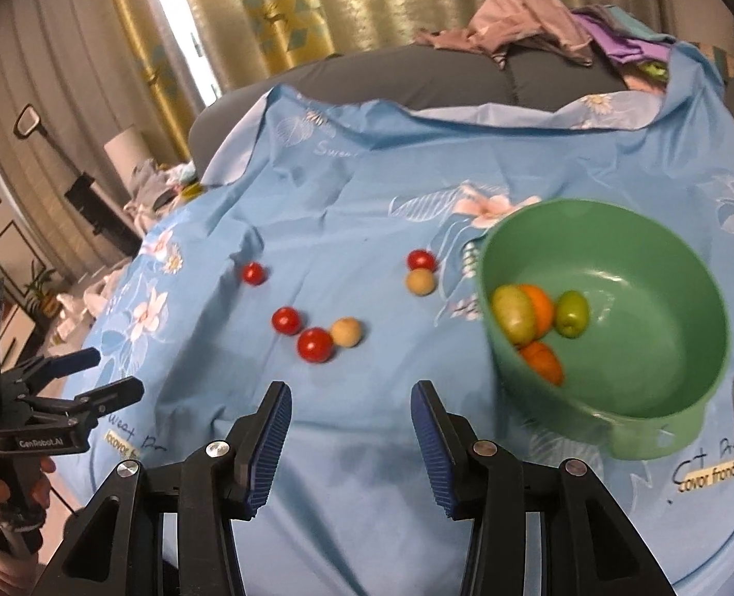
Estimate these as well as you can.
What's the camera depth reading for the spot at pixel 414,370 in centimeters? 23.8 cm
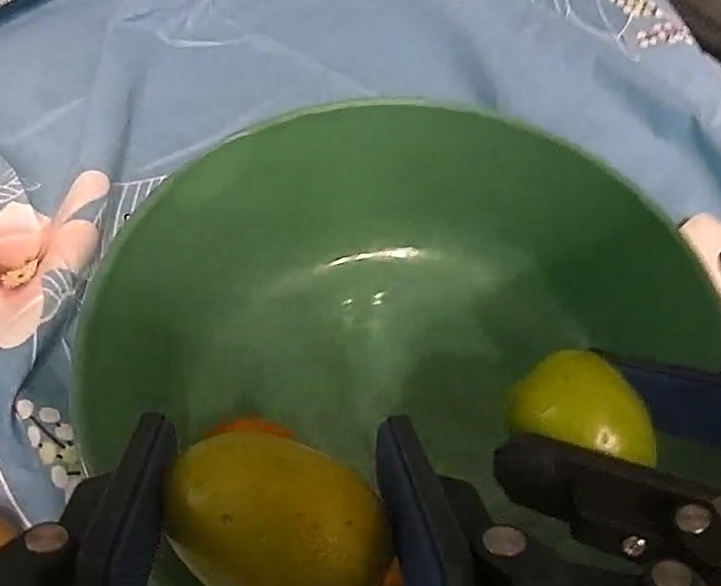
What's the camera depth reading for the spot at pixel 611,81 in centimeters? 39.9 cm
